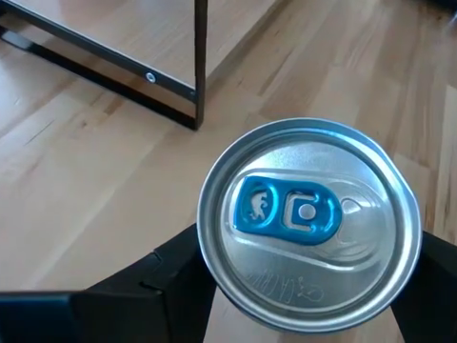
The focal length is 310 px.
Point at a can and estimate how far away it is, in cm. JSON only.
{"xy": [310, 223], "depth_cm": 7.8}
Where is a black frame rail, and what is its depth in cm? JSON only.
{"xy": [189, 93], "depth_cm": 21.2}
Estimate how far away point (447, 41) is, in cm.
42.1
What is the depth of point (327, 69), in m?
0.329
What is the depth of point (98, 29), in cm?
21.9
